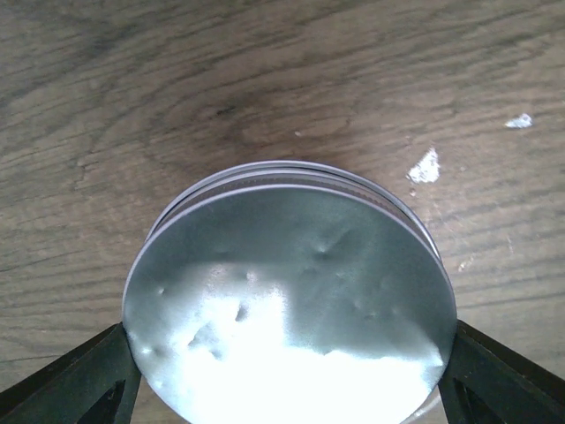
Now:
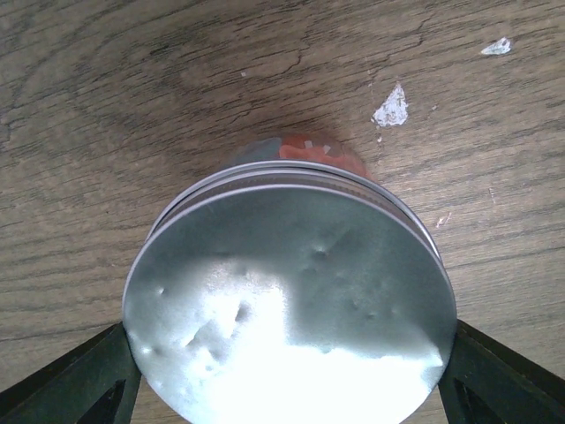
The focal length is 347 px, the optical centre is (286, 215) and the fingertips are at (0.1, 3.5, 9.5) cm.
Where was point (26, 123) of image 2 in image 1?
[100, 166]
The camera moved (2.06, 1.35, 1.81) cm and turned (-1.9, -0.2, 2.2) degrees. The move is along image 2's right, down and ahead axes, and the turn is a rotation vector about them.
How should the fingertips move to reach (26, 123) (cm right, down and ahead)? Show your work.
Same point in image 1: (100, 166)
Lens distortion: small
With the camera's turn undone = (100, 166) rotated by (1.9, 0.2, -2.2) degrees = (99, 162)
Parallax in x = 99 - 26 = 73 px
Pixels from centre = 99 - 286 = -187 px
Depth = (focal length * move right - pixels from centre * move ahead) / parallax = (347 * 2.06 - (-187) * 1.81) / 73 = (714.82 - (-338.47)) / 73 = 1053.29 / 73 = 14.4 cm
Right of the camera = (x - centre x) * depth / focal length = (26 - 286) * 14.4 / 347 = -10.8 cm
Down from the camera = (y - centre y) * depth / focal length = (123 - 215) * 14.4 / 347 = -3.8 cm
From the fingertips = (right, down, depth) - fingertips = (-10.8, -3.8, 14.4) - (0.1, 3.5, 9.5) = (-10.9, -7.3, 4.9) cm
Between the fingers? no
